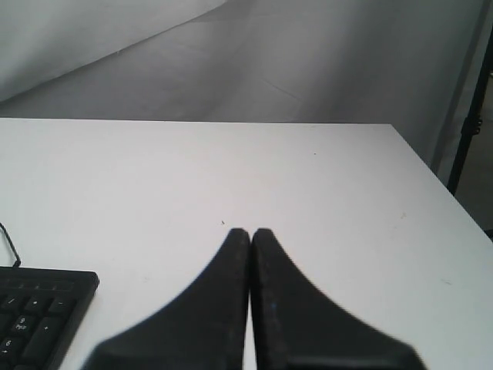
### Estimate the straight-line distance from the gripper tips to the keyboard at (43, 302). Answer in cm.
Approx. 25.9 centimetres.

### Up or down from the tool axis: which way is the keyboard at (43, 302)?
Down.

